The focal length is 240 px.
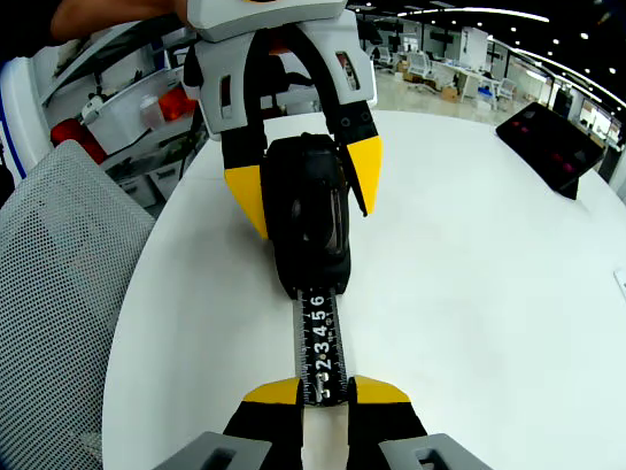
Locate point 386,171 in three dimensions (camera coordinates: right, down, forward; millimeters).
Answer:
(81, -72, 258)

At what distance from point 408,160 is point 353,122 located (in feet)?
0.592

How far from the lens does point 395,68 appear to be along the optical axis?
12.236ft

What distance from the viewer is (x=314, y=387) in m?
0.105

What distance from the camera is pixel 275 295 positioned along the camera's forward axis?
0.160m

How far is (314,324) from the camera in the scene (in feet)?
0.433

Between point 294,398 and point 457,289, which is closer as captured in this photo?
point 294,398

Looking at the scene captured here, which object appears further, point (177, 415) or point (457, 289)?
point (457, 289)

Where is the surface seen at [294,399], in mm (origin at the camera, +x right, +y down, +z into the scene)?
(-8, 60, 75)

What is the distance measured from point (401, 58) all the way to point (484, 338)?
5242mm

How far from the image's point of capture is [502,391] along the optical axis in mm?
91

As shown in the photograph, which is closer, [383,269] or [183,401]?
[183,401]

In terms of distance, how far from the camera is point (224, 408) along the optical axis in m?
0.107

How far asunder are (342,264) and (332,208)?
38 millimetres

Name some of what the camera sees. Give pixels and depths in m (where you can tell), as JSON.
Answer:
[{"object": "grey mesh chair", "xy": [48, 299]}, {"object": "black tape measure case", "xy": [311, 212], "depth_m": 0.119}]

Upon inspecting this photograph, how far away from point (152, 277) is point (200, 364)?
10.2 cm

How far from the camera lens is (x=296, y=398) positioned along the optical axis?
7.7 cm

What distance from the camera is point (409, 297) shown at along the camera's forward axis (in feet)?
0.488
